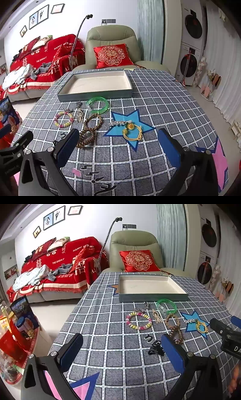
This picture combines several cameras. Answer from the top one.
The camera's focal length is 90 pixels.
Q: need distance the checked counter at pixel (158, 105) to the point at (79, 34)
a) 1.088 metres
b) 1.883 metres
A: b
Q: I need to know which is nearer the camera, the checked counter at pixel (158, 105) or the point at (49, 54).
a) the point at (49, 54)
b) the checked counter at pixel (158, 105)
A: b
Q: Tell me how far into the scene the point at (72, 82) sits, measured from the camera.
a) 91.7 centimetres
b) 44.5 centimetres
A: b
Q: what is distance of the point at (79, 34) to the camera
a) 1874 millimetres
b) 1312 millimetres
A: b
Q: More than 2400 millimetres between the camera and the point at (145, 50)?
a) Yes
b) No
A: b
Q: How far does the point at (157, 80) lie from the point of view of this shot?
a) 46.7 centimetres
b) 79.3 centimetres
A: a
